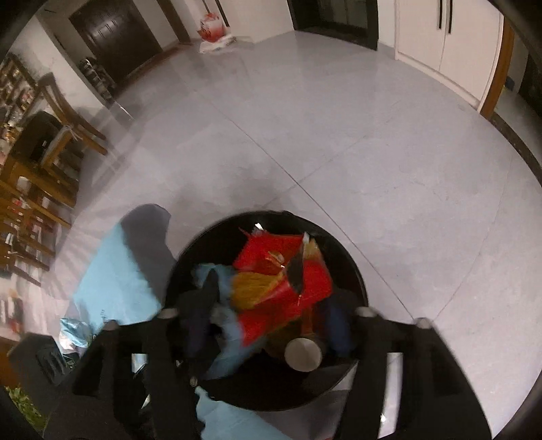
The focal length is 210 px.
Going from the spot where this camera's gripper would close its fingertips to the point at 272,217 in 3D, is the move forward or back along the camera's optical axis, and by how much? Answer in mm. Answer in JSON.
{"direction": "forward", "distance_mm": 109}

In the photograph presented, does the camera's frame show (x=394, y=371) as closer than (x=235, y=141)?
Yes

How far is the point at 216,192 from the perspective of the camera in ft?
2.410

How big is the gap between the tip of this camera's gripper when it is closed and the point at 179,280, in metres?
0.154

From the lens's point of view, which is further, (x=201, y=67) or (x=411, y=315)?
(x=201, y=67)

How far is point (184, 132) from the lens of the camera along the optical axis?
96.3cm

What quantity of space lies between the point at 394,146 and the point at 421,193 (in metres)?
0.212

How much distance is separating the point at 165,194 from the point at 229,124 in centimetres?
42.8

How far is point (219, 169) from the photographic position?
0.779 m

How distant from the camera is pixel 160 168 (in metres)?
0.892

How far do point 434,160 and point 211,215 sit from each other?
0.850m

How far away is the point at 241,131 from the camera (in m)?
0.844

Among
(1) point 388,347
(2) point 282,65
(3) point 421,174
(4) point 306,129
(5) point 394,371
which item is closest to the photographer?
(1) point 388,347

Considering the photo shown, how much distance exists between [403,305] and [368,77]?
3.616 feet

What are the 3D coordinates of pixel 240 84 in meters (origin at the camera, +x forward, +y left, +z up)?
(1.046, 0.169, 0.808)

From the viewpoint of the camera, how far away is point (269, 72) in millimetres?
1044

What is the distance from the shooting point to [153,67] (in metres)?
2.094

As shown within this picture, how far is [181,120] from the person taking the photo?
40.66 inches

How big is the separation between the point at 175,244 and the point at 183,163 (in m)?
0.381

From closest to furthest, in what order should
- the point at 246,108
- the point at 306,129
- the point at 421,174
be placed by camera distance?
the point at 421,174 → the point at 306,129 → the point at 246,108

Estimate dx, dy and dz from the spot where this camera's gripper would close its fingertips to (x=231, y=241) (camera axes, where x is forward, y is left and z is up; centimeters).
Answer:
(13.5, 4.9, 0.9)

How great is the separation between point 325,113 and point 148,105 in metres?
1.463

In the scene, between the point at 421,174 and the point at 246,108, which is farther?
the point at 246,108

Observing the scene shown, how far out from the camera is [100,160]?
3.990 ft

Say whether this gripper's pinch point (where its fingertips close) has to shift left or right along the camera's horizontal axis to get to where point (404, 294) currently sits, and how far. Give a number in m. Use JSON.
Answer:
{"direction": "right", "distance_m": 0.367}

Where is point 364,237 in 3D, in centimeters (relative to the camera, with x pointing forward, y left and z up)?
(54.5, -26.9, -4.7)

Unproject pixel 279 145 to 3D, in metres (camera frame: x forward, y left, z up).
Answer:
(0.755, -0.040, 0.284)
